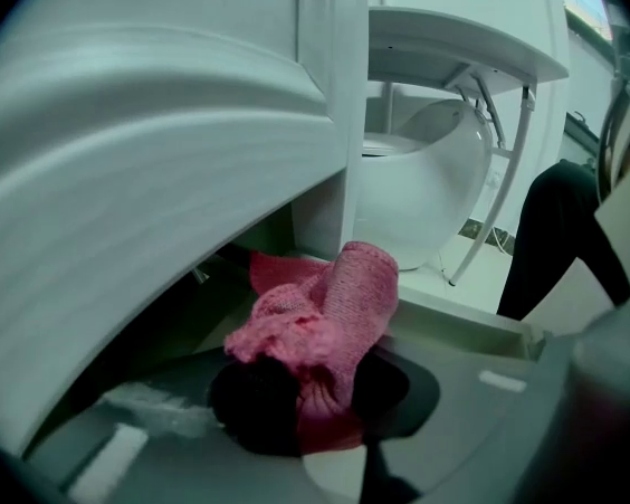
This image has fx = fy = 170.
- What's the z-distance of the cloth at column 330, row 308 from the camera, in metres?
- 0.075m.
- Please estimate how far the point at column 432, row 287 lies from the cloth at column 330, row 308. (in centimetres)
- 66.6cm.
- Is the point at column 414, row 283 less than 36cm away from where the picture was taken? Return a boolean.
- False
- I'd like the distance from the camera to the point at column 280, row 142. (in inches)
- 1.9in.
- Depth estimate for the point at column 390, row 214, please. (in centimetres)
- 43.2cm.
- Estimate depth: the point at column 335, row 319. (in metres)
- 0.072m.
